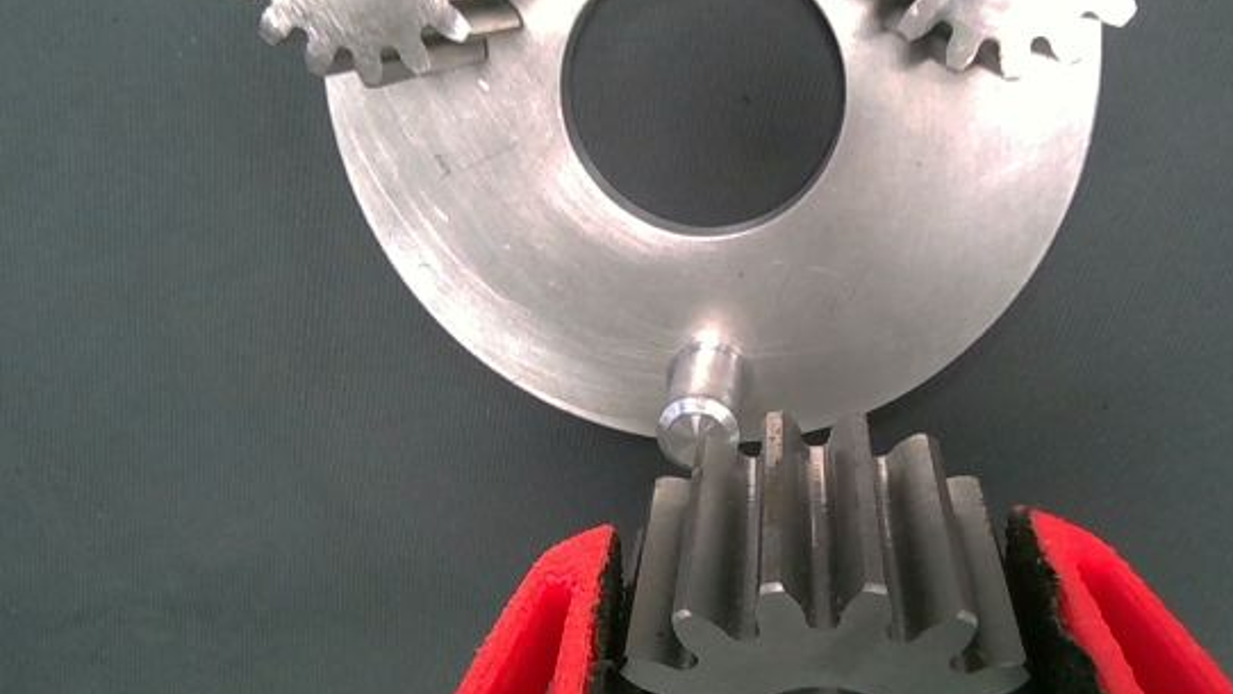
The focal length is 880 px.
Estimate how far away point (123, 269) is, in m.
0.178
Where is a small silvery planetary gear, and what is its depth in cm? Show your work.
Position in the image: (822, 631)
Endpoints: (634, 602), (1022, 665)
Apparent size = sqrt((1022 - 634)^2 + (665 - 602)^2) = 393 px
Real size ≈ 3.6 cm
Depth = focal length * real size / apparent size = 880 * 3.6 / 393 = 8.1 cm
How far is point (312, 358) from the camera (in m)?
0.183
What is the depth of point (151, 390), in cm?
18.9
